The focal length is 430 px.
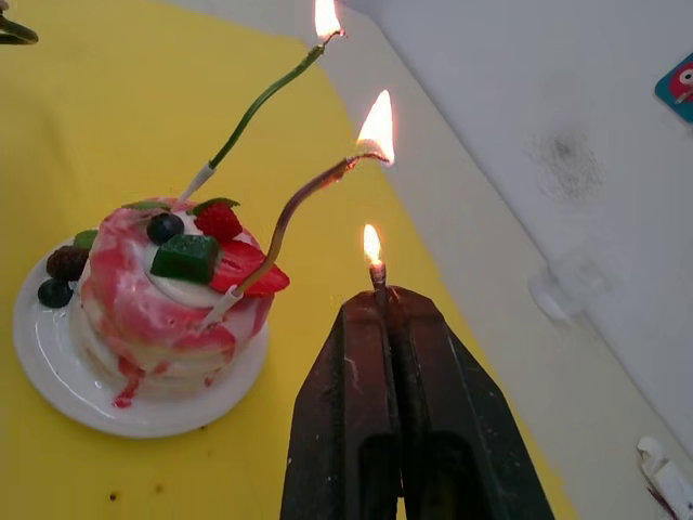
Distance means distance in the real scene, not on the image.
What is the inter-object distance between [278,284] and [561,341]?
1.403 feet

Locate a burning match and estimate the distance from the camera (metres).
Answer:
(377, 274), 0.100 metres

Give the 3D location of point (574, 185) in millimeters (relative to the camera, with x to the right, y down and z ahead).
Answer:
(322, -103, 594)

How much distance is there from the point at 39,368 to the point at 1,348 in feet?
0.095

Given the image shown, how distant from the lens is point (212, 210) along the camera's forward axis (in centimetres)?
19.7

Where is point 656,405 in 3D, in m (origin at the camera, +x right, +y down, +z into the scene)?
(0.402, 0.190, 0.542)

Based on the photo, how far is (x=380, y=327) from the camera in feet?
0.255

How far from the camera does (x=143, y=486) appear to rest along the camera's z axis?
197mm

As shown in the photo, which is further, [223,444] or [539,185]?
[539,185]

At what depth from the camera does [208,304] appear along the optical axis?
18.6 centimetres

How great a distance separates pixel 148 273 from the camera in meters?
0.180

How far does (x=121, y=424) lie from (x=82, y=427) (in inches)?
0.85

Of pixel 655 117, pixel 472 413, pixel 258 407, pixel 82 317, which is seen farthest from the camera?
pixel 655 117

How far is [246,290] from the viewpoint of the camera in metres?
0.187

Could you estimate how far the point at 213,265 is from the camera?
187mm

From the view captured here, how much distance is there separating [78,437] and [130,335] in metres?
0.065

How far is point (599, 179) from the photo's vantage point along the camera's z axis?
570 millimetres

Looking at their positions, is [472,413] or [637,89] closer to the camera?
[472,413]
